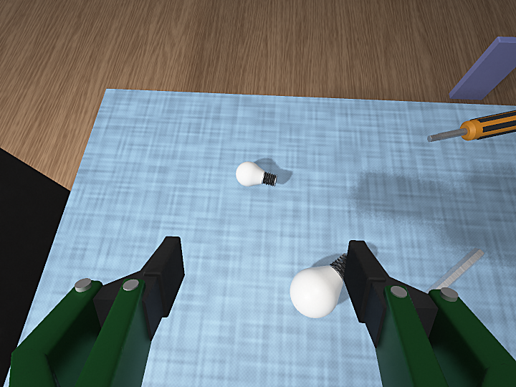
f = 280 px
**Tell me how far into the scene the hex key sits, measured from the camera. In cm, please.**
22.7

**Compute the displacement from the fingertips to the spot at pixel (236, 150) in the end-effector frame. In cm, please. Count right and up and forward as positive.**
[-2.9, +0.0, +17.5]

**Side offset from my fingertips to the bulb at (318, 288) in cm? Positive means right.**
+3.8

